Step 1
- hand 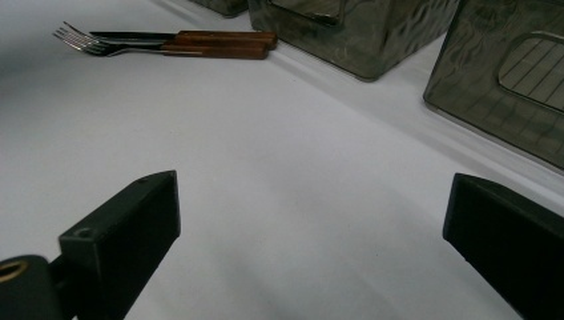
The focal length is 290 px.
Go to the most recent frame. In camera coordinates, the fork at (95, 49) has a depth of 27.6 cm.
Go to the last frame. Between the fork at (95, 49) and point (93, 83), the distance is 5.5 cm.
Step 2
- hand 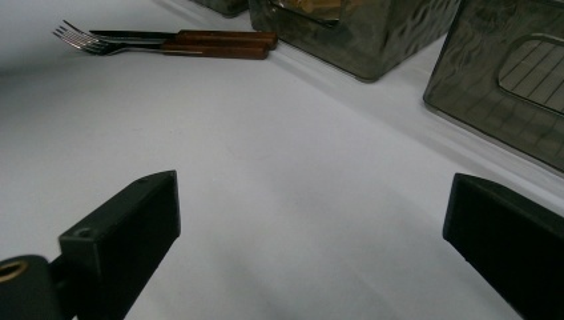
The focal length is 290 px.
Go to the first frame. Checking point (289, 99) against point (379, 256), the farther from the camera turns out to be point (289, 99).
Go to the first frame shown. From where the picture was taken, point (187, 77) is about 24.0 cm away.
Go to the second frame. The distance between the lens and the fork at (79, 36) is 28.6 cm.
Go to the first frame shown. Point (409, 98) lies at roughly 20.6 cm from the camera.
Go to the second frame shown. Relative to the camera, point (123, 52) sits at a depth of 27.4 cm.
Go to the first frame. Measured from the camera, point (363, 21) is 19.3 cm away.
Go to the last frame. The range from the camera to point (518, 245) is 6.4 cm.
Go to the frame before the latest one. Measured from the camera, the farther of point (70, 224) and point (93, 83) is point (93, 83).
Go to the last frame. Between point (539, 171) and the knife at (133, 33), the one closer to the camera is point (539, 171).
